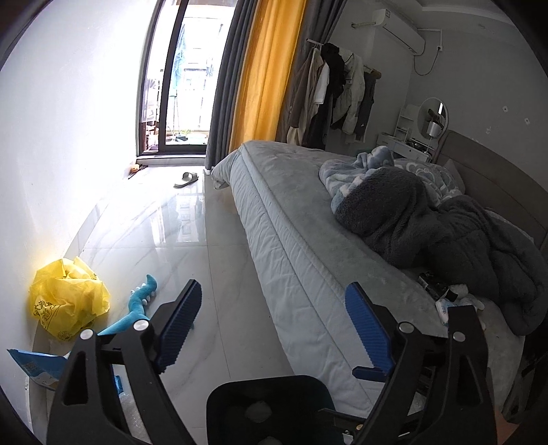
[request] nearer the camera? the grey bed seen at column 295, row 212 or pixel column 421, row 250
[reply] pixel column 421, row 250
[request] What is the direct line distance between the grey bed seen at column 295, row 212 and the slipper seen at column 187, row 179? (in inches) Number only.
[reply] 50.6
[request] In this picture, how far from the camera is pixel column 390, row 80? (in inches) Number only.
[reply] 70.2
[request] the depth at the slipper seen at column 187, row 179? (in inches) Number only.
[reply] 60.1
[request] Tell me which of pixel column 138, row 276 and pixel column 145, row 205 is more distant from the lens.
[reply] pixel column 145, row 205
